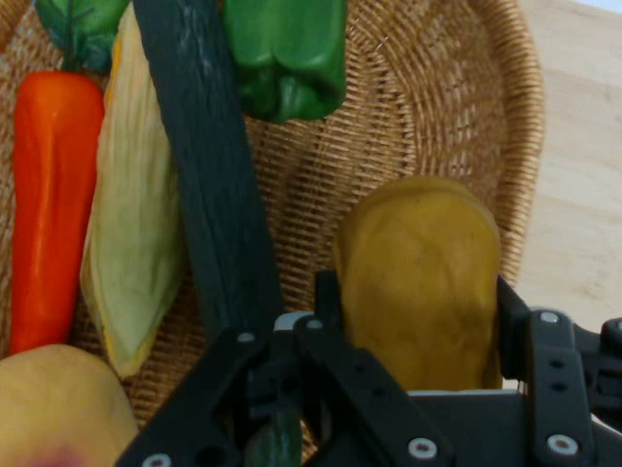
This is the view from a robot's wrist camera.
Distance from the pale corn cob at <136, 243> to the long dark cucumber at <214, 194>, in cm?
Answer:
5.2 centimetres
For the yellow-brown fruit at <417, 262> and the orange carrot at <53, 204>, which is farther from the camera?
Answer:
The orange carrot
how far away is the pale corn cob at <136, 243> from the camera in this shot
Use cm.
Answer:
27.6 centimetres
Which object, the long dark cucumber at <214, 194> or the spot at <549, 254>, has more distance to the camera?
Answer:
The spot at <549, 254>
